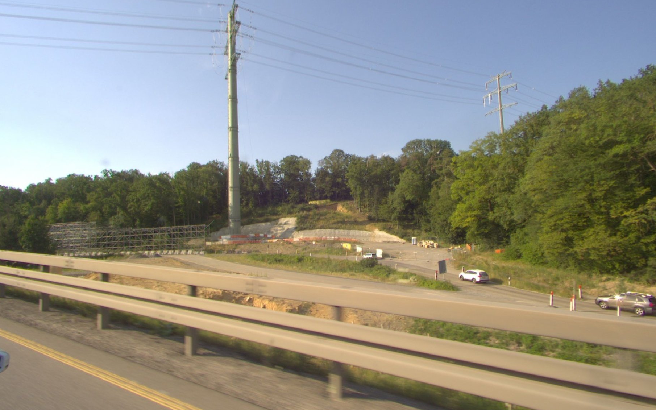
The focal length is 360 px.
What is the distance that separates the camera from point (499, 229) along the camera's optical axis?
75.8 m

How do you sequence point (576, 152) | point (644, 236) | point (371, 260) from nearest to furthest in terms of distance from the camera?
point (644, 236), point (576, 152), point (371, 260)

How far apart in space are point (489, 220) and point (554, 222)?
33991mm

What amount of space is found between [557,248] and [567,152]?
40.8 feet

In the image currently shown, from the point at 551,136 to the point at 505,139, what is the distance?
17.2 metres

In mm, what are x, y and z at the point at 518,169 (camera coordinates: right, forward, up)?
(37037, 69792, 6500)

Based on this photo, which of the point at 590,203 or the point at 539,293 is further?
the point at 590,203

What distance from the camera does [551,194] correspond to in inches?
1854

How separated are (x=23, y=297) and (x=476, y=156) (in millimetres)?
78487

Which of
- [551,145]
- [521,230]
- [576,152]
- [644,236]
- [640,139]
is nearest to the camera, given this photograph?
[640,139]

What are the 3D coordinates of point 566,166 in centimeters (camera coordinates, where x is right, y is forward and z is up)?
(3051, 4602, 470)

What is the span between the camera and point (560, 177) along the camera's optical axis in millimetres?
44262

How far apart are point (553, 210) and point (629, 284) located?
10672 millimetres

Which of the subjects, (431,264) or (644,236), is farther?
(431,264)

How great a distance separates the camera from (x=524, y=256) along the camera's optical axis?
5716cm

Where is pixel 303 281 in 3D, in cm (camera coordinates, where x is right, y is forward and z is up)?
(-355, 5110, -1066)

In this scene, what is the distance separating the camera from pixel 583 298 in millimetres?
37749

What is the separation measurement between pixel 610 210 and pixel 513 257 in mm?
18026

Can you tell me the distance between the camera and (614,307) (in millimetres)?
32739

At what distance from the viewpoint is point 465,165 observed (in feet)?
246

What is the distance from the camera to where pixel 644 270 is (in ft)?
127

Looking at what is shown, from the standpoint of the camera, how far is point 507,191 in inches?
2654

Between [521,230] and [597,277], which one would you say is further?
[521,230]
